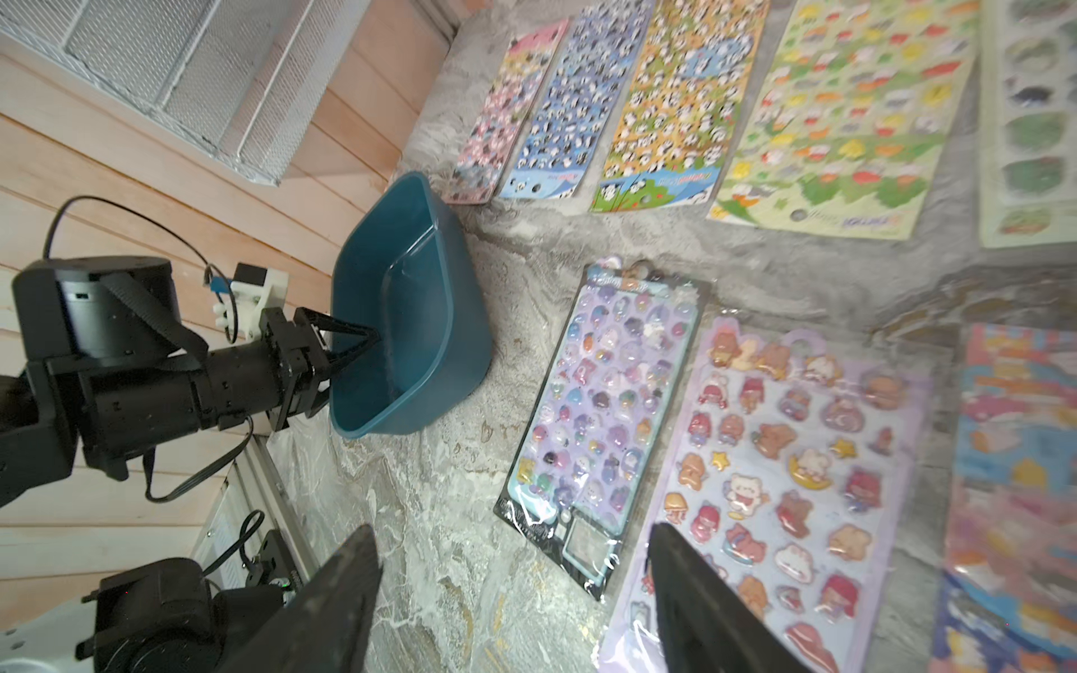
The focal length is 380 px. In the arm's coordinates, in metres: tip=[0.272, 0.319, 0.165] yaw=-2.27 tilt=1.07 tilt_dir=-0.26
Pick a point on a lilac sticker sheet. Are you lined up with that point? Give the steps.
Lilac sticker sheet: at (783, 482)
Where the gripper would land if lowered straight down: (691, 537)
Offset right in the picture ≈ 0.048 m
Offset up in the picture ≈ 0.024 m
Picture right, in the arm's axes = (cos(yaw), sin(yaw)) = (cos(-2.27), sin(-2.27)) = (-0.644, -0.765)
Picture up, in the arm's axes = (-sin(yaw), cos(yaw)) = (0.765, -0.644)
Move = offset right × picture right + offset up × picture up = 0.048 × (-0.644, -0.765) + 0.024 × (0.765, -0.644) = (-0.013, -0.052) m
Target = tip + move = (0.272, 0.319) + (-0.013, -0.052) = (0.259, 0.267) m
Length of the move = √((-0.013)² + (-0.052)²) = 0.054 m
Lined up (within 0.02 m)? 0.054 ≥ 0.02, so no
